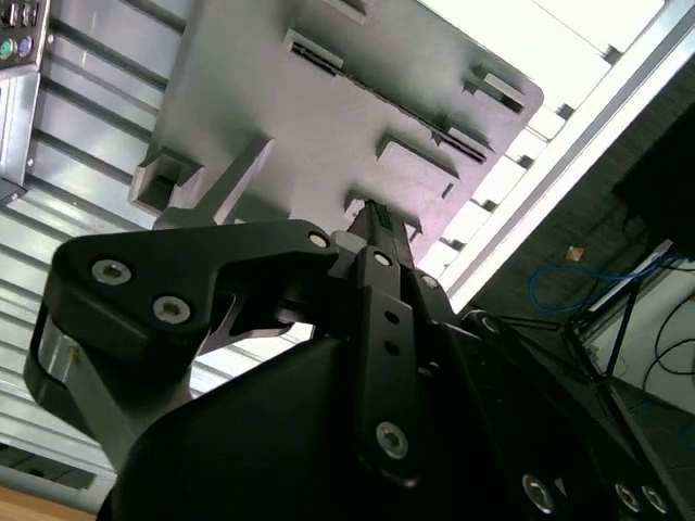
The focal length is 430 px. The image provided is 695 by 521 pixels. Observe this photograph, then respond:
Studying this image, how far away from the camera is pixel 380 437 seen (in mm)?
66

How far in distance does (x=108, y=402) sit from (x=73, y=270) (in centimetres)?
2.3

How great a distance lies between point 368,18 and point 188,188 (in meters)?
0.160

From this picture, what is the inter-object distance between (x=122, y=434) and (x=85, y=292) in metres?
0.023

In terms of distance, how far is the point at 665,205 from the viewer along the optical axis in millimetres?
1122

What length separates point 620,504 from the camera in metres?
0.077

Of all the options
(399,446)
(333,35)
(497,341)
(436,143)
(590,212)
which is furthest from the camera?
(590,212)

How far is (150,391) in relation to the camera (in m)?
0.072

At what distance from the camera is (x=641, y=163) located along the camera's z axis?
3.648 ft

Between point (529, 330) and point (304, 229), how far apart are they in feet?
4.597

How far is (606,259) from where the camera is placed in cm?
127.0

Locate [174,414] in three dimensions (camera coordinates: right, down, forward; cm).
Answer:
(-2.5, 2.3, 6.2)

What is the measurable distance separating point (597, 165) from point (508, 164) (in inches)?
39.47

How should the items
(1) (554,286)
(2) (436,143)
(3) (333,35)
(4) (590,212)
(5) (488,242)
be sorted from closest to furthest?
(3) (333,35) → (2) (436,143) → (5) (488,242) → (4) (590,212) → (1) (554,286)

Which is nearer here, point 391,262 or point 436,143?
point 391,262

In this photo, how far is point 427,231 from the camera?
1.070ft

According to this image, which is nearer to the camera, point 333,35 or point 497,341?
point 497,341

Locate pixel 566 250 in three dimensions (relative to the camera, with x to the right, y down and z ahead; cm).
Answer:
(64.9, -2.0, 126.2)

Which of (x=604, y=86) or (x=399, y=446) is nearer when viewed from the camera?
(x=399, y=446)

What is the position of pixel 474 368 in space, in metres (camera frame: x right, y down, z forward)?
(0.027, 0.023, 0.090)

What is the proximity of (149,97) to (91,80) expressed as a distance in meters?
0.039

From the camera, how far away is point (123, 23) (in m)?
0.267

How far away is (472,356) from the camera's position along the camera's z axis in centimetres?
9.4
